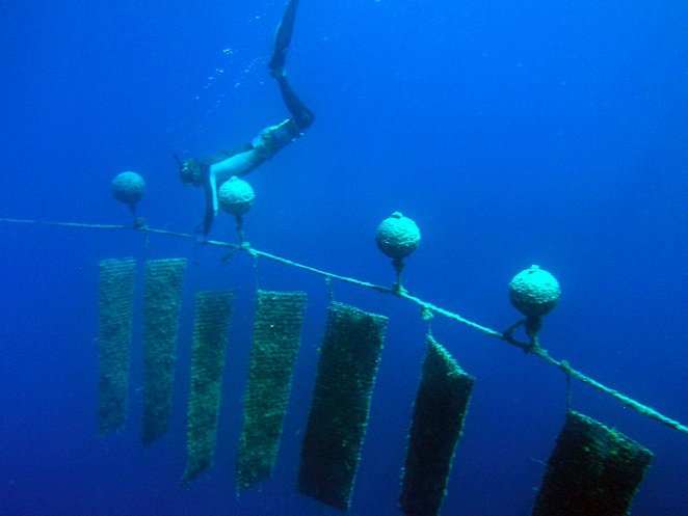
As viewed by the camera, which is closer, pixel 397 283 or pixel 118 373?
pixel 397 283

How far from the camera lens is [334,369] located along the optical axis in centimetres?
298

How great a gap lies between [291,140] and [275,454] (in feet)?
15.7

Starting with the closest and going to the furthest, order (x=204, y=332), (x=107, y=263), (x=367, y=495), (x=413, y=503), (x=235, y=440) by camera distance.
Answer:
1. (x=413, y=503)
2. (x=204, y=332)
3. (x=107, y=263)
4. (x=235, y=440)
5. (x=367, y=495)

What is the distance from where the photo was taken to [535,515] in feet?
7.54

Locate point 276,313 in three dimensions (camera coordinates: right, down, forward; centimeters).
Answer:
(-46, 38, 335)

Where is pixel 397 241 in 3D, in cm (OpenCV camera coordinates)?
(30, -9, 276)

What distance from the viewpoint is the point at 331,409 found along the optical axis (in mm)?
3006

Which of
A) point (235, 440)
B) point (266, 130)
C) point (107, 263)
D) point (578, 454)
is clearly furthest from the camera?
point (235, 440)

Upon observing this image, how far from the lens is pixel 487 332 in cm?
267

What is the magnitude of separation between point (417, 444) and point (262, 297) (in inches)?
54.9

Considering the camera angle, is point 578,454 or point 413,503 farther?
point 413,503

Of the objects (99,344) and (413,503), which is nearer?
(413,503)

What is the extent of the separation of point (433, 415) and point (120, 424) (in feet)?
12.1

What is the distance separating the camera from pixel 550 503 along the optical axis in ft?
7.38

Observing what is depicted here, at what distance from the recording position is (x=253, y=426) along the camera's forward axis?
135 inches

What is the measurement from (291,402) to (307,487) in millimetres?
11371

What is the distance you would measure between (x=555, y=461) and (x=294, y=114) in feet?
19.5

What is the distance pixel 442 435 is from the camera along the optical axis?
2492mm

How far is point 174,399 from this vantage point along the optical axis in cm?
1185

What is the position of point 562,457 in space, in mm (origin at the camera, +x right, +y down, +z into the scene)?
(976, 890, 2189)

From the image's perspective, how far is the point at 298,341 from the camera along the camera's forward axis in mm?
3438

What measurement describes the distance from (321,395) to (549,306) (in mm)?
1442
